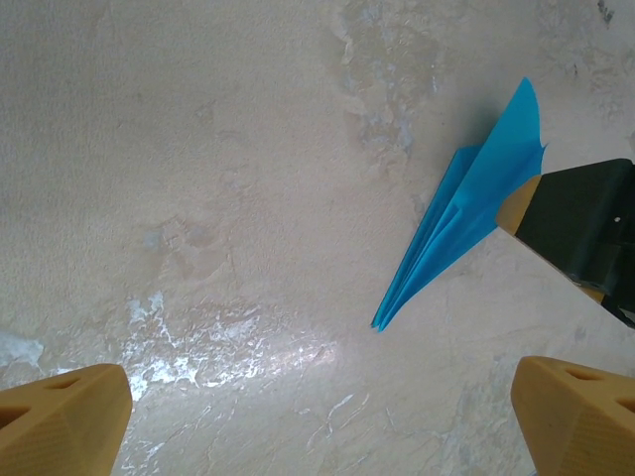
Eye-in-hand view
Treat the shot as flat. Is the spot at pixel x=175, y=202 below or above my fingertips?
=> The spot at pixel x=175, y=202 appears above the fingertips in the shot.
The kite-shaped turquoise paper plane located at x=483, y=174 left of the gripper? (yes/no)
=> no
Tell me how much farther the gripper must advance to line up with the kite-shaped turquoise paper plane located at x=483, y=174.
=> It's 19.3 cm.
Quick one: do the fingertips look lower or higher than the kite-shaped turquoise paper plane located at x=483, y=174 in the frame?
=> In the frame, the fingertips appear lower than the kite-shaped turquoise paper plane located at x=483, y=174.
